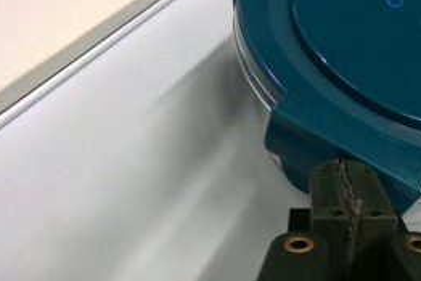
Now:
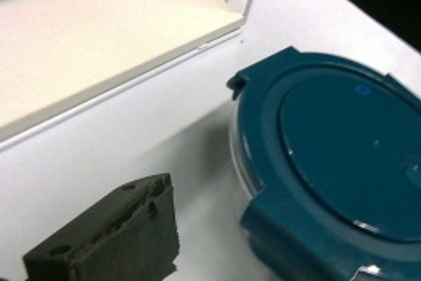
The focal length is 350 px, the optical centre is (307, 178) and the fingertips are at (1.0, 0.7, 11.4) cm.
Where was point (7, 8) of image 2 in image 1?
out of view
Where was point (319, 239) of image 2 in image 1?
[370, 144]
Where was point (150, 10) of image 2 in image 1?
out of view
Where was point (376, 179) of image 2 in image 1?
out of view
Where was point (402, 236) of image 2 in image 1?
out of view
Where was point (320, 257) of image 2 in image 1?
[375, 166]
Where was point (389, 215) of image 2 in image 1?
out of view
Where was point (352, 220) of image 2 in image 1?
[409, 116]
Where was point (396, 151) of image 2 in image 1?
out of view
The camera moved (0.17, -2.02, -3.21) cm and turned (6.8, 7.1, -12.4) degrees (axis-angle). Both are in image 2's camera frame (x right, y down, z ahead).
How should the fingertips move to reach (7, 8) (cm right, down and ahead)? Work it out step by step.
Same point in image 1: out of view, so can't triangulate
Depth ≈ 20.1 cm
Right of the camera ≈ -17.4 cm
Down from the camera ≈ -9.9 cm
Offset = (right, down, depth) - fingertips = (-17.4, -9.9, 20.1) - (1.0, 0.7, 11.4) = (-18.4, -10.6, 8.7) cm
Is that point where the fingertips would close? no
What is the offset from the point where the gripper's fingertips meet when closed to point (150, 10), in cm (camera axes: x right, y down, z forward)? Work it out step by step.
Same point in image 1: out of view, so can't triangulate
Depth ≈ 25.4 cm
Right of the camera ≈ -11.5 cm
Down from the camera ≈ -12.3 cm
Offset = (right, down, depth) - fingertips = (-11.5, -12.3, 25.4) - (1.0, 0.7, 11.4) = (-12.5, -13.0, 14.0) cm
Is that point where the fingertips would close? no
